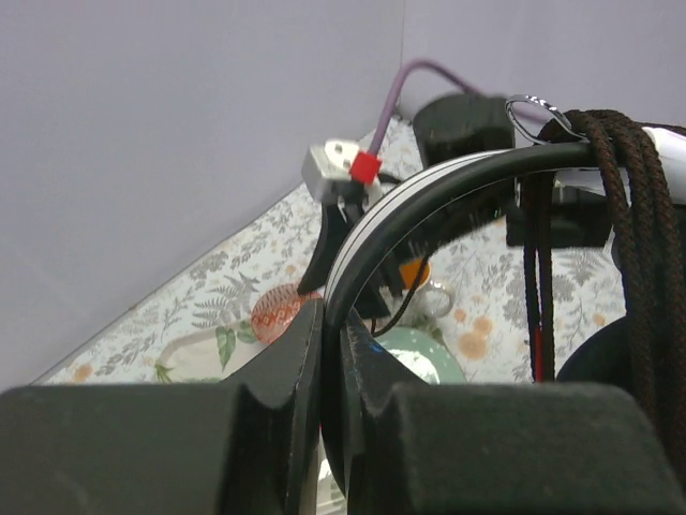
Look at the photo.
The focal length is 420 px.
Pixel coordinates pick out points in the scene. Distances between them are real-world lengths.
- I want to know how far pixel (101, 88) is from pixel (25, 155).
- 12 centimeters
- I need to know which is nearer the camera, pixel (385, 361) or pixel (101, 88).
- Pixel (385, 361)
- Looking at this photo, what's the depth of pixel (297, 77)?
- 75 centimeters
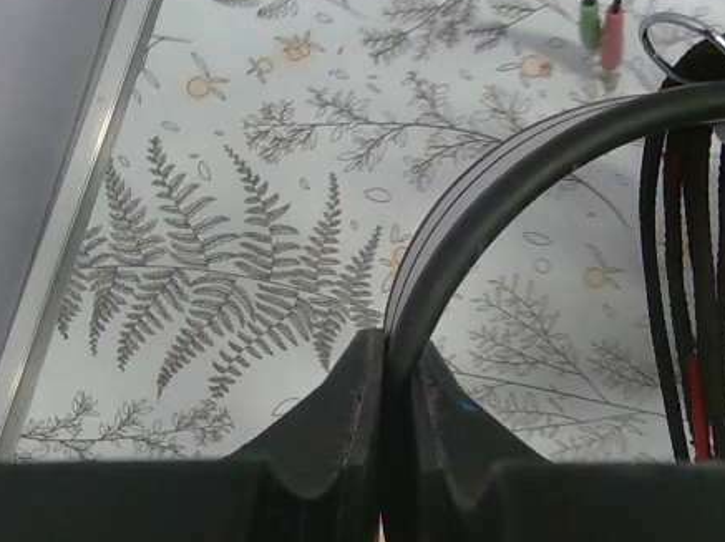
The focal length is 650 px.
- I want to know how far pixel (292, 390) is from pixel (100, 425).
- 8 centimeters
- Looking at this photo, what's the depth of pixel (100, 425)?
- 26 centimeters
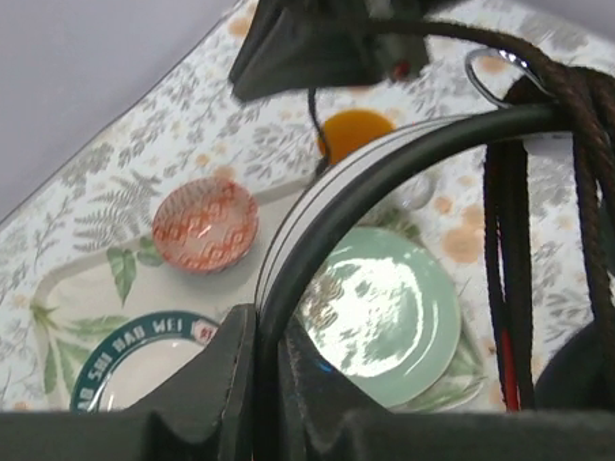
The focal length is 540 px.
- I want to know how far pixel (457, 196) is from pixel (438, 358).
- 21 centimeters
- Looking at this photo, what's the depth of pixel (574, 278)?
- 60 centimeters
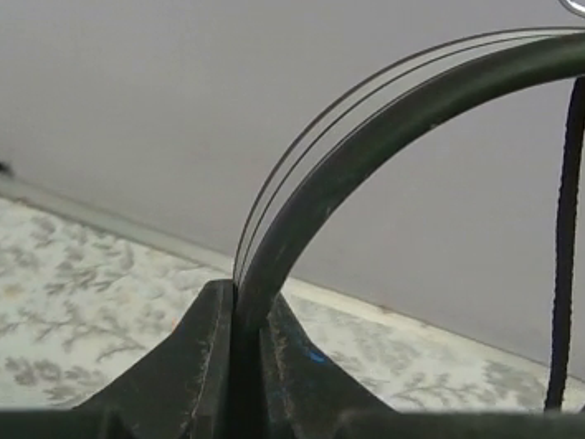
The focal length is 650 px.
- I want to know how far pixel (22, 99) is from pixel (582, 276).
- 51 centimeters
- Looking at this photo, what's the depth of pixel (22, 99)?
- 53 centimeters
